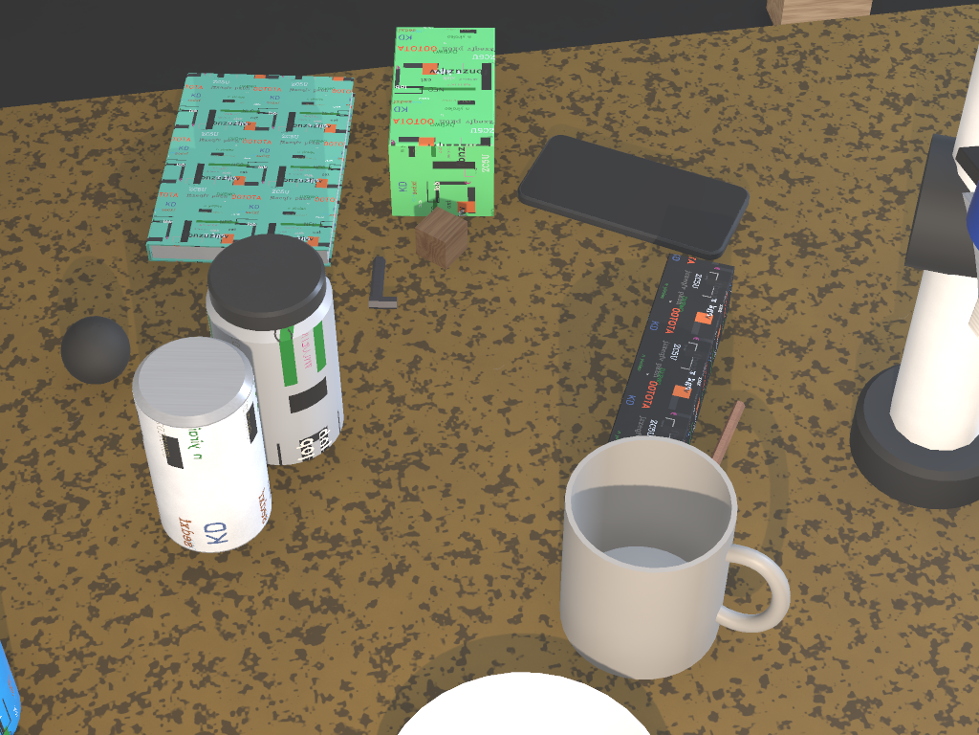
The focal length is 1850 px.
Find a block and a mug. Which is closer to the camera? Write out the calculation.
Block: at (441, 237), depth ≈ 122.2 cm
Mug: at (654, 527), depth ≈ 106.5 cm
Depths: 106.5 < 122.2
Closer to the camera: mug
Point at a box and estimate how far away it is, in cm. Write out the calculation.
Pixel: (676, 351)
Edges: (640, 345), (712, 366)
Size in the image = √((712 − 640)² + (366 − 345)²) = 75 px
True size ≈ 4.5 cm
Distance from the camera = focal length × true size ÷ size in the image = 1850 × 4.5 ÷ 75 = 111.0 cm
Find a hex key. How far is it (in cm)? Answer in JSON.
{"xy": [379, 287], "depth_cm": 121.6}
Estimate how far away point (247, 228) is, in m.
1.241
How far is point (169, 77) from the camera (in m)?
2.795
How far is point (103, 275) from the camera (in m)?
1.234
